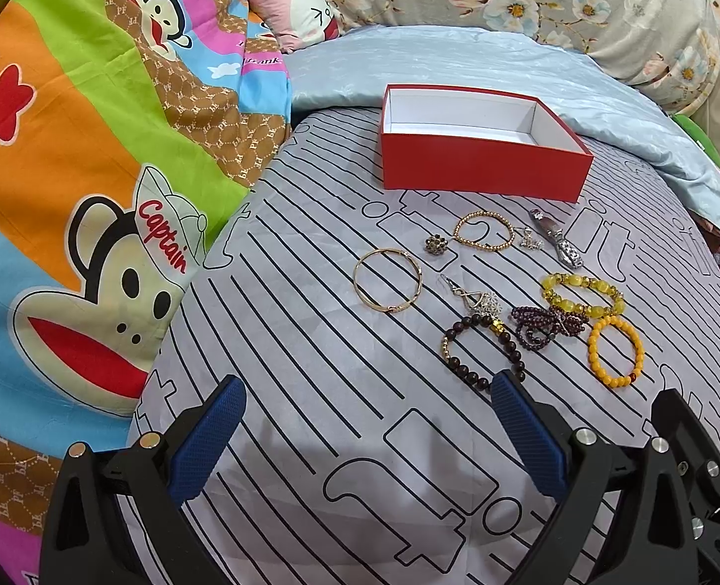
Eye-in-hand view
Operator: distance from camera to the empty red box at (485,161)? (in mm) Leave out the unit.
Robot: 259
Operator: Can you estimate how far the watch at (559,241) is from pixel (288,419)? (in mm) Leave out the unit.
Robot: 275
Operator: How far from the camera would you say the watch at (559,241) is? (in mm) Leave out the unit.
Robot: 241
Operator: In this image, is pixel (255,342) over 500 millimeters away from the camera? Reply YES or NO.
Robot: NO
Operator: Answer this for the image: pixel (346,288) closer to the camera than pixel (288,419)? Reply YES or NO.
Robot: NO
Operator: What's the depth to pixel (466,231)? (in mm) Leave out the unit.
Robot: 262
